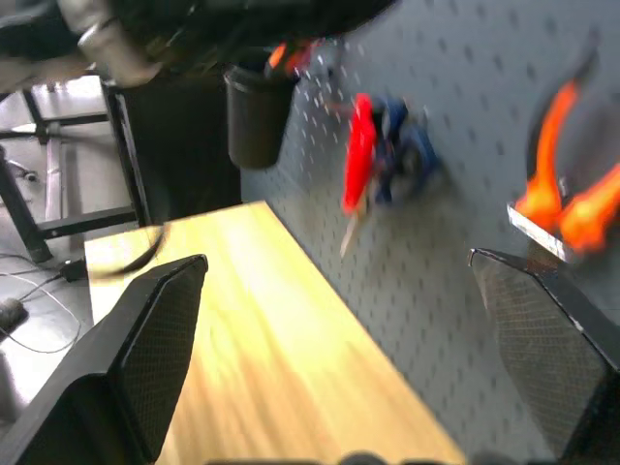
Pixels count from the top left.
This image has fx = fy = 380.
What's farther from the viewpoint: the spot at pixel (484, 212) or the spot at pixel (554, 334)?
A: the spot at pixel (484, 212) B: the spot at pixel (554, 334)
A
What is the distance between the camera and the spot at pixel (480, 329)?
A: 55.2 cm B: 29.6 cm
B
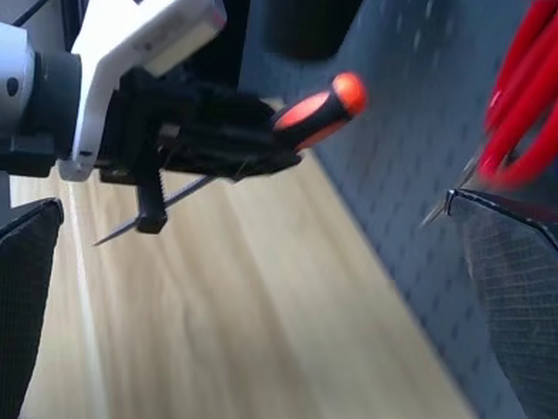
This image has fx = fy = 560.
What's farther from the viewpoint: the spot at pixel (199, 128) or the spot at pixel (131, 387)?
A: the spot at pixel (199, 128) B: the spot at pixel (131, 387)
B
What is the distance between the camera and the spot at pixel (470, 98)?
A: 16.4 cm B: 35.1 cm C: 75.0 cm D: 160.6 cm
B
